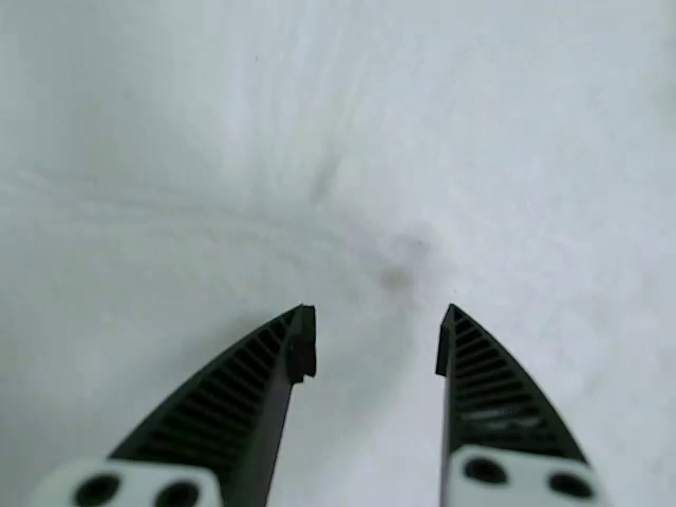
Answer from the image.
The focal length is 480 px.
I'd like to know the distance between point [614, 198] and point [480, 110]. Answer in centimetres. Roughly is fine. Close to 4 centimetres.
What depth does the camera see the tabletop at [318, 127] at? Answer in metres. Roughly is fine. 0.14 metres from the camera.
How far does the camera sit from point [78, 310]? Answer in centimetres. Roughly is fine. The camera is 14 centimetres from point [78, 310].
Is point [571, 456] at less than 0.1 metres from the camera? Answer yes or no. yes
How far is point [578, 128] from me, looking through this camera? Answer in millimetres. Roughly 133 millimetres.
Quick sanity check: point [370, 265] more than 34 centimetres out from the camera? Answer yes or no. no
